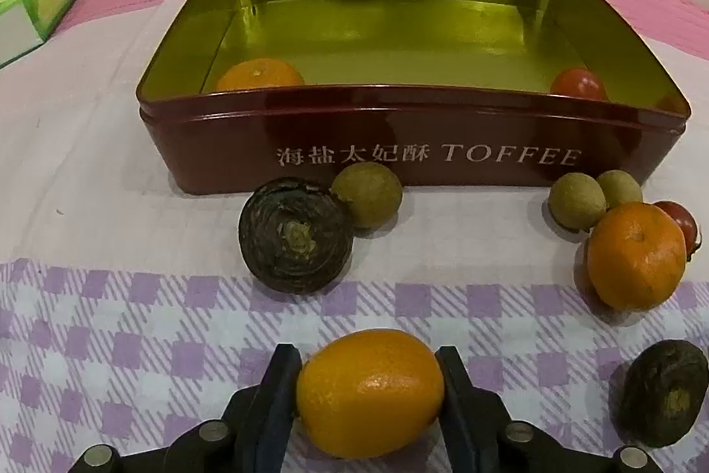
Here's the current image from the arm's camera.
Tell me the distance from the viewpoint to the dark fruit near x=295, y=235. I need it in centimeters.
I'd estimate 12.5 cm.
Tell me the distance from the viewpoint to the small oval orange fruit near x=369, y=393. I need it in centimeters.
I'd estimate 9.3 cm.
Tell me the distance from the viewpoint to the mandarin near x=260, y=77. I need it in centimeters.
I'd estimate 14.8 cm.
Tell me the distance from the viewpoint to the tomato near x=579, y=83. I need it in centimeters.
I'd estimate 16.0 cm.
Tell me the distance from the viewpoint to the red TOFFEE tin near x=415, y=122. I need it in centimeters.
I'd estimate 13.0 cm.
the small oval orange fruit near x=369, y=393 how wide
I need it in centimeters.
About 3.9 cm.
